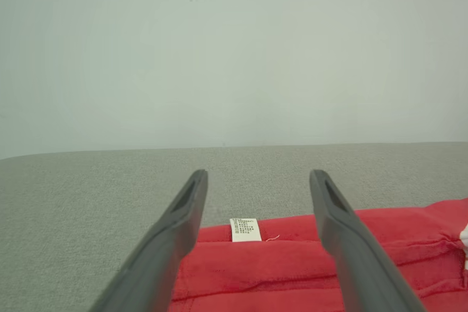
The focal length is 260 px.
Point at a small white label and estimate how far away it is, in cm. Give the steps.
Pixel: (242, 226)
Edges: (231, 230), (258, 229)
Size in the image = √((258 - 231)² + (230 - 229)²) = 27 px
Physical size ≈ 2.4 cm
Depth = focal length · physical size / size in the image = 260 · 2.4 / 27 = 23.1 cm
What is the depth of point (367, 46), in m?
0.60
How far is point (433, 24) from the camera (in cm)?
60.6
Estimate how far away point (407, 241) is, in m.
0.23
